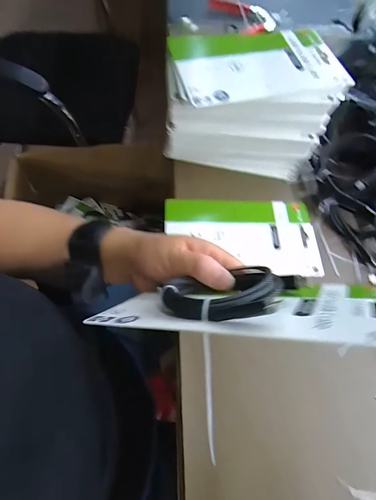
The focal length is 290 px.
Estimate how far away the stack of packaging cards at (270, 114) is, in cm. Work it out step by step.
Edge pixels: (167, 84), (354, 84)
True size ≈ 23.2 cm
Size in the image = 354 - 167 = 187 px
Depth = focal length * true size / size in the image = 290 * 23.2 / 187 = 36.0 cm
